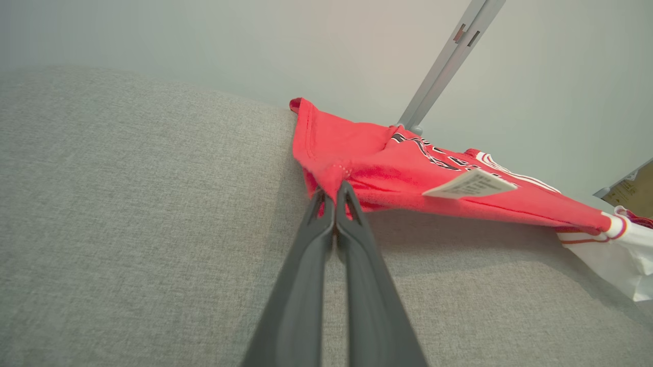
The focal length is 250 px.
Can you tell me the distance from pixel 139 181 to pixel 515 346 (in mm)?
305

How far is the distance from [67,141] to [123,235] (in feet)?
0.327

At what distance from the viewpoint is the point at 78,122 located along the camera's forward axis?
19.6 cm

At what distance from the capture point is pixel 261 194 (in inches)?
7.93

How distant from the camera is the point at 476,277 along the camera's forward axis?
0.212 metres

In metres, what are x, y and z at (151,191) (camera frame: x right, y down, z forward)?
(-0.123, 0.011, 0.175)

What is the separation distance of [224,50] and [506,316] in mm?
557

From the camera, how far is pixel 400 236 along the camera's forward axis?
0.709 feet

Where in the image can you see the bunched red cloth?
(331, 176)

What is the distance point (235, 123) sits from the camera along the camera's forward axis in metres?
0.253

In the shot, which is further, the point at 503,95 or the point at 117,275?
the point at 503,95

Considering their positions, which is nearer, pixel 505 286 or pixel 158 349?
pixel 158 349

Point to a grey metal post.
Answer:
(444,67)

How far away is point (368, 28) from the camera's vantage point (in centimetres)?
49.1

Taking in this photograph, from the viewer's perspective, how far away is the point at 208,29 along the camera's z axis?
43.6 centimetres

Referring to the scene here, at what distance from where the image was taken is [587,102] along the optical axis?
2.128 ft

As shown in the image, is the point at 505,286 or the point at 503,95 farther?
the point at 503,95

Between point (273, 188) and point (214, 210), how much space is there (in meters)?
0.050

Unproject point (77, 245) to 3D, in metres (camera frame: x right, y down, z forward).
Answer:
(-0.143, 0.041, 0.138)
